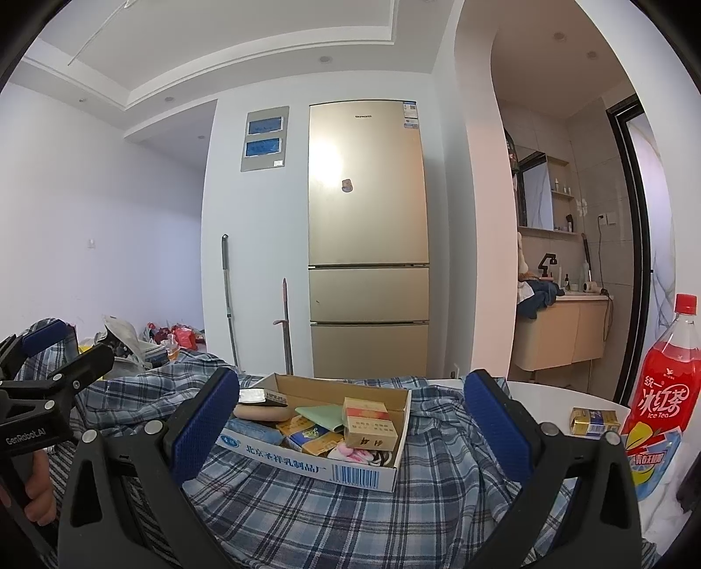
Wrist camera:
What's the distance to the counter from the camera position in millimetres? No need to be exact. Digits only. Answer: 370
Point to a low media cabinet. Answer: not in this picture
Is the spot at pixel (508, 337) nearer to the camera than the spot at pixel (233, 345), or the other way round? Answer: spot at pixel (508, 337)
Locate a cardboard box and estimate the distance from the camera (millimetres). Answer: (351, 471), 224 millimeters
